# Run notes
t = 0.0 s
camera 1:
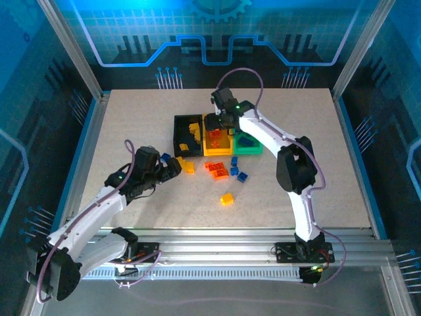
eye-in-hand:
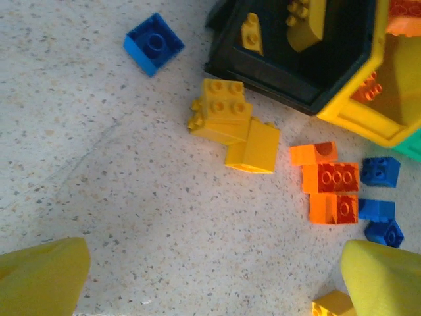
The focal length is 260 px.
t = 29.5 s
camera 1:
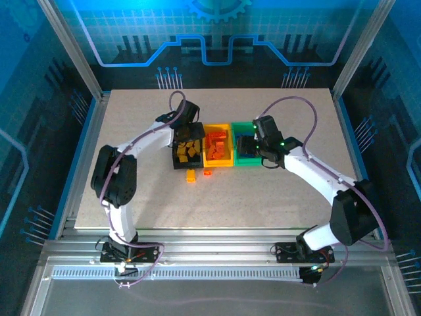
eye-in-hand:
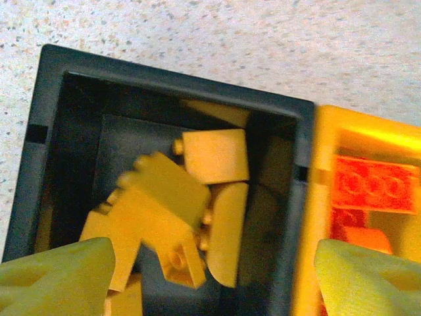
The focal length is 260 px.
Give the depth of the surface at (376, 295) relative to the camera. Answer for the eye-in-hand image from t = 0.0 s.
Roughly 7.4 cm from the viewpoint.
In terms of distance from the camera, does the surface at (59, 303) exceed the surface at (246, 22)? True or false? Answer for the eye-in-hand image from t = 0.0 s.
false
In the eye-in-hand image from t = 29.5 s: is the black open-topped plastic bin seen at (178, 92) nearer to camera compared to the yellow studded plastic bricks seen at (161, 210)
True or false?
true
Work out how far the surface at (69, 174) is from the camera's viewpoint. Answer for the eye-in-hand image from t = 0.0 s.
It's about 17.9 cm away.
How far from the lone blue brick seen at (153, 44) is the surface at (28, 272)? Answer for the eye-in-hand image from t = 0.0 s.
approx 17.4 cm
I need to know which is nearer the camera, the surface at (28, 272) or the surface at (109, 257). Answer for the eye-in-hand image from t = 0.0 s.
Should be the surface at (28, 272).
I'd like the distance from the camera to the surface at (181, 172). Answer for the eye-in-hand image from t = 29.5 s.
The surface at (181, 172) sits about 14.2 cm away.
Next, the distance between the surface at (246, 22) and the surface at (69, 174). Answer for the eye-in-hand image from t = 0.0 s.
The distance is about 18.1 cm.
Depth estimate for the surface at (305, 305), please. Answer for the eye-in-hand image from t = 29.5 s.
Maybe 11.5 cm.
